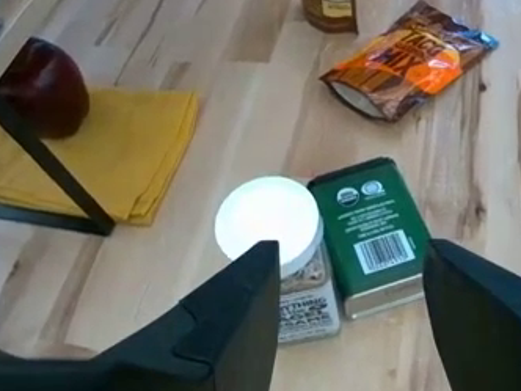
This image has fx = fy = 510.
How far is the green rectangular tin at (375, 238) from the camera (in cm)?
30.2
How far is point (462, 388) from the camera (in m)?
0.09
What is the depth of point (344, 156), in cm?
36.1
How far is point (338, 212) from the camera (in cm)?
29.9
